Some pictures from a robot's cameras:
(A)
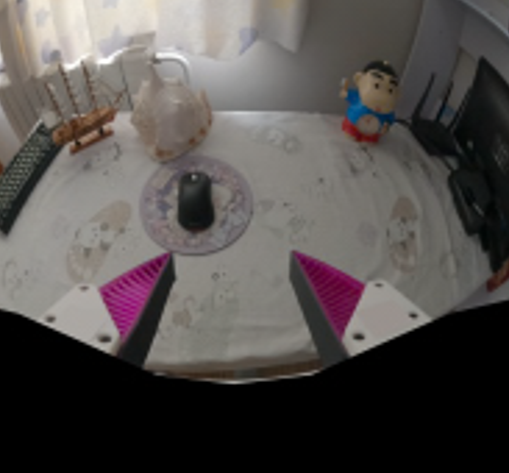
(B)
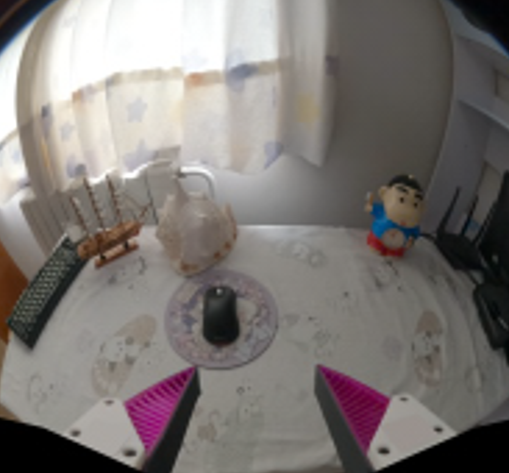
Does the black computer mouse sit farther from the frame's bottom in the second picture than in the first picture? No.
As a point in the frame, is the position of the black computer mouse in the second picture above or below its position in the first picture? Below.
